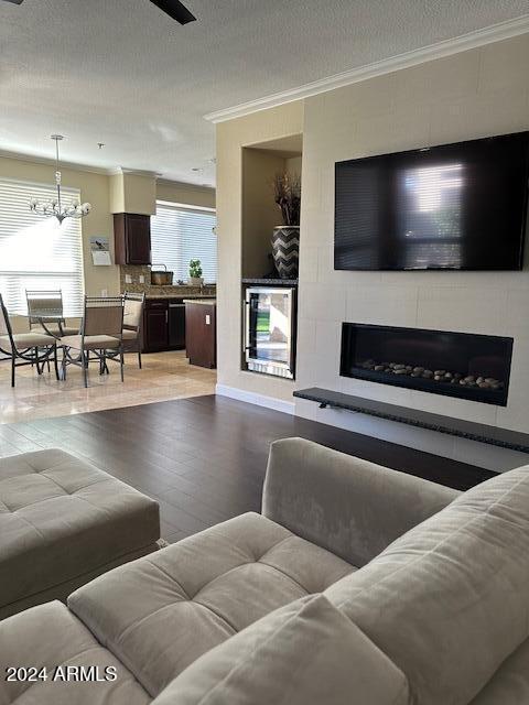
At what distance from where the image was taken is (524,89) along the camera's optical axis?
295 centimetres

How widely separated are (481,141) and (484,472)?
2.05m

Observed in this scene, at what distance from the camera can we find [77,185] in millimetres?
7418

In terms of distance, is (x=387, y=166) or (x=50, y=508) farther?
(x=387, y=166)

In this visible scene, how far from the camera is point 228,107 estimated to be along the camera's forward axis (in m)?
4.62

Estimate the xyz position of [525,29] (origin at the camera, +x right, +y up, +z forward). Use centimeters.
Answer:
(149, 185, 292)

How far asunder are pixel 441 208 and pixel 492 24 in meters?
1.05

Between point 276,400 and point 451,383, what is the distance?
1735 mm

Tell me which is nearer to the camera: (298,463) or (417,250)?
(298,463)

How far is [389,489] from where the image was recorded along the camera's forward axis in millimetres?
1469

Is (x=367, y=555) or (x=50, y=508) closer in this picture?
(x=367, y=555)

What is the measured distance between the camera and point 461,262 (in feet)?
10.6

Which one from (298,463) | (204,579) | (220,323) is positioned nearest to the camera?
(204,579)

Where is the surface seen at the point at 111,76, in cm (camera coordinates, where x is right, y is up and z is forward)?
(-116, 210, 388)

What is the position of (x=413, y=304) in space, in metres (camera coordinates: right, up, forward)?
(1.05, 0.34, 3.58)

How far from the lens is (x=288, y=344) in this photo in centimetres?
460

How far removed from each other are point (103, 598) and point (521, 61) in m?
3.41

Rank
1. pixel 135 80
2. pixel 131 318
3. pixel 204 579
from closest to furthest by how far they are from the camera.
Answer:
pixel 204 579 → pixel 135 80 → pixel 131 318

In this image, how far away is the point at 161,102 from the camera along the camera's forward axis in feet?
14.7

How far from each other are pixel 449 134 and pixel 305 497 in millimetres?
2704

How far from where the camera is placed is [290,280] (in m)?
4.46

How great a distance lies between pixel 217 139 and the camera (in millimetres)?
4961

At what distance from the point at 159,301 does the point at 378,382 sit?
4867 mm
